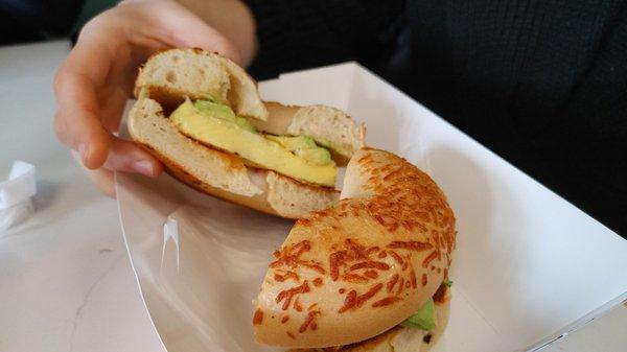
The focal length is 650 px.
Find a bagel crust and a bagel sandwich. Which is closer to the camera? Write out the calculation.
Bagel crust: at (357, 259), depth ≈ 23.1 cm
Bagel sandwich: at (238, 135), depth ≈ 29.7 cm
Depths: 23.1 < 29.7
Closer: bagel crust
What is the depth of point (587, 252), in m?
0.266
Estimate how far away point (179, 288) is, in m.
0.258
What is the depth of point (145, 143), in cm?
28.6
